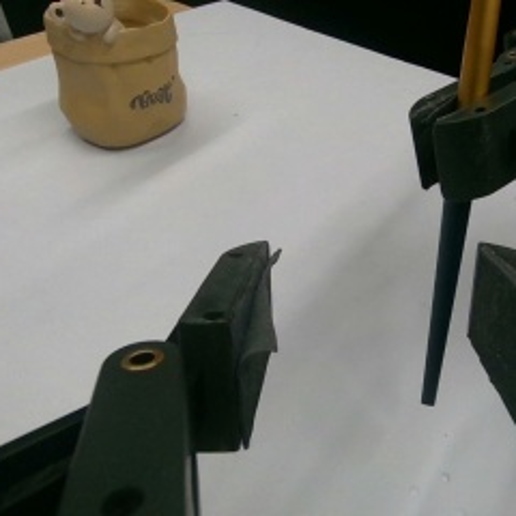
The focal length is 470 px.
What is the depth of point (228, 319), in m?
0.07
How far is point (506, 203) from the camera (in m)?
0.33
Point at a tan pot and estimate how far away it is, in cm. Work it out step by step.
Location: (123, 97)
Edges: (58, 81), (177, 61)
Size in the image = sqrt((177 - 58)^2 + (81 - 61)^2) = 121 px
Actual size ≈ 7.6 cm
Distance = focal length * actual size / size in the image = 470 * 7.6 / 121 = 29.5 cm
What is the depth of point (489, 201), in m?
0.33
